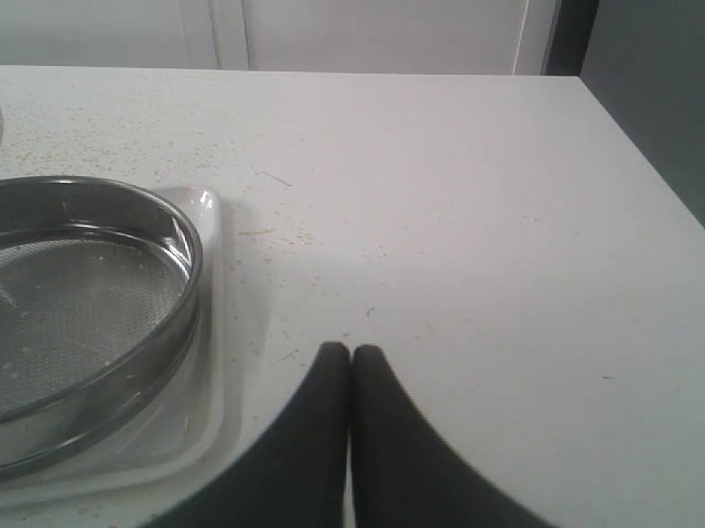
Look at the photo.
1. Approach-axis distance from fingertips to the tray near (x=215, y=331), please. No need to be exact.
20 cm along the approach axis.
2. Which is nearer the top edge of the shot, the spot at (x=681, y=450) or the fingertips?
The fingertips are nearer the top of the shot than the spot at (x=681, y=450).
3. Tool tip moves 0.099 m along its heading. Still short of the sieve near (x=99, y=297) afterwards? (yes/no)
yes
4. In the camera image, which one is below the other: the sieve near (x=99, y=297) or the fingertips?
The fingertips appear below the sieve near (x=99, y=297) in the camera image.
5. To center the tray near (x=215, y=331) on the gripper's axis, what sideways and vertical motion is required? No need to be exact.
To center the tray near (x=215, y=331) on the tool axis, the gripper moves 8 cm to the left and 10 cm down.
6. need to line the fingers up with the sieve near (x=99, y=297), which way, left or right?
Left!
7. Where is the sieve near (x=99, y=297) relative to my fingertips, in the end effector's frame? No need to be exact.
In gripper coordinates, the offset from the fingertips to the sieve near (x=99, y=297) is 16 cm to the left, 9 cm down and 23 cm forward.
